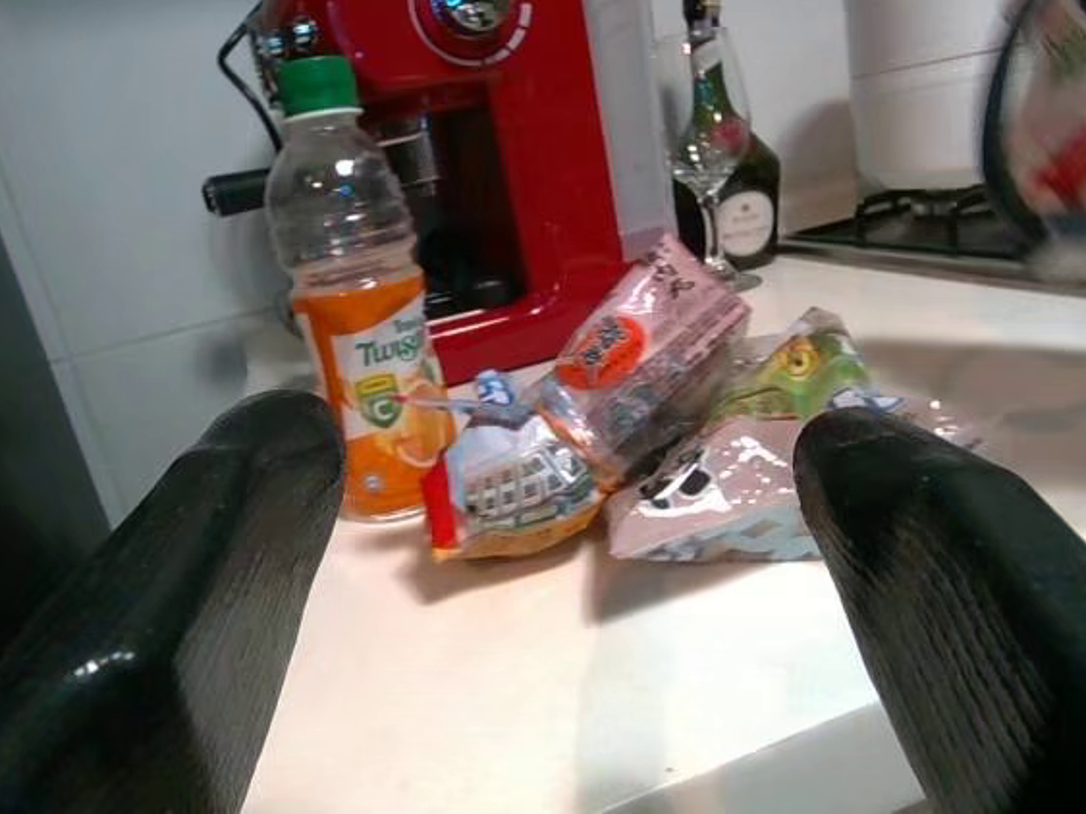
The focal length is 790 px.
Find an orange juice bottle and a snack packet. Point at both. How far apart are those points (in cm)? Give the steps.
Orange juice bottle: at (355, 371), depth ≈ 30.8 cm
Snack packet: at (577, 402), depth ≈ 25.2 cm
Difference across the image ≈ 8.3 cm
Depth difference = 30.8 − 25.2 = 5.6 cm
Total distance = √(difference across the image² + depth difference²) = √(8.3² + 5.6²) = 10.0 cm
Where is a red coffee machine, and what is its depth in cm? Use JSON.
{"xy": [512, 103], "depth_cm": 48.7}
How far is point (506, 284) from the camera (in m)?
0.52
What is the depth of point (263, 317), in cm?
69.0
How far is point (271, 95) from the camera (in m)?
0.52
